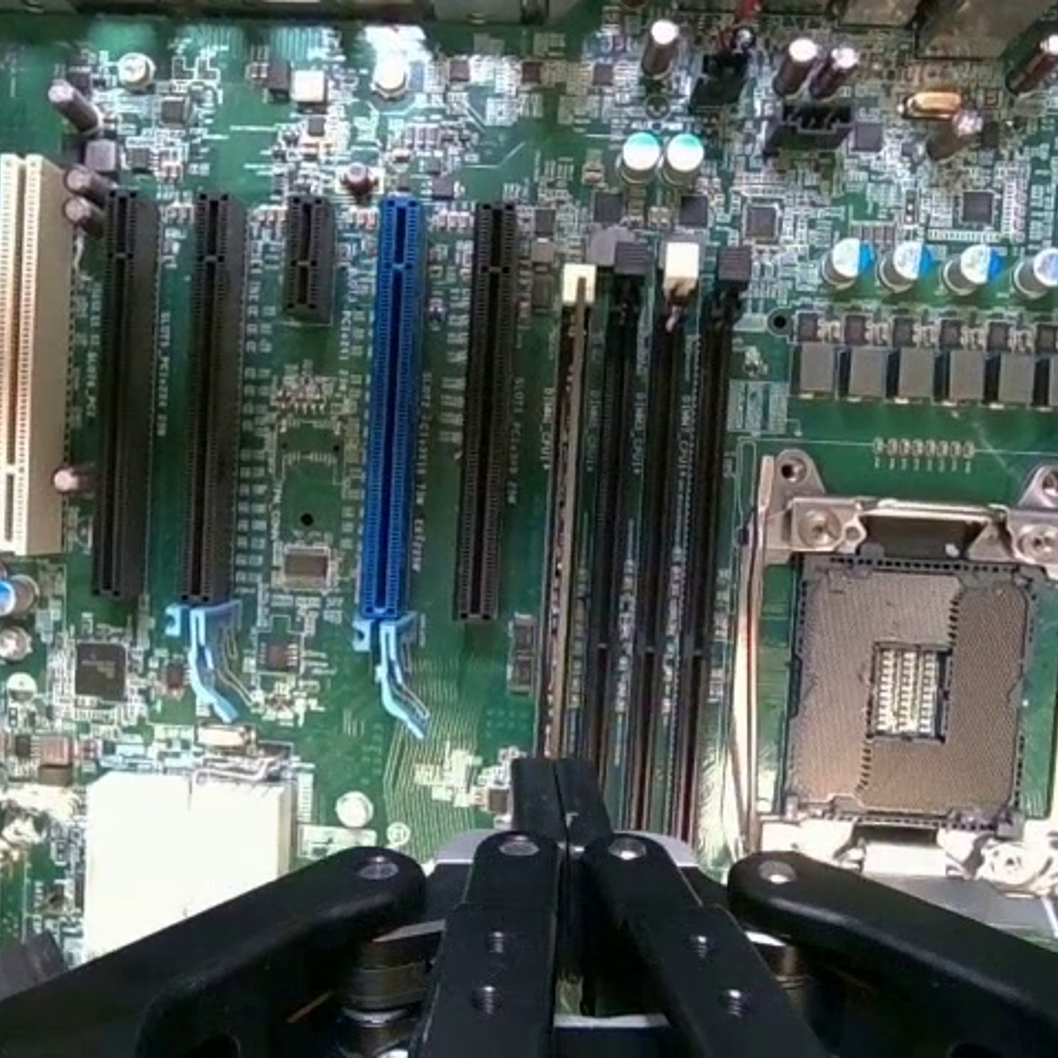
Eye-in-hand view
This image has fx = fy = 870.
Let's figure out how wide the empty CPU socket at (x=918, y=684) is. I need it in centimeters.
roughly 4.9 cm
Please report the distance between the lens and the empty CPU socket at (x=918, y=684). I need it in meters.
I'd say 0.189 m.
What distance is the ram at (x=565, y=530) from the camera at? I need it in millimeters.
Roughly 192 mm.
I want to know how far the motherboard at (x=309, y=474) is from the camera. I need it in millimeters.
Looks like 197 mm.
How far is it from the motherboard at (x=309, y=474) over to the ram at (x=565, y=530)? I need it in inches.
Approximately 2.3 in.
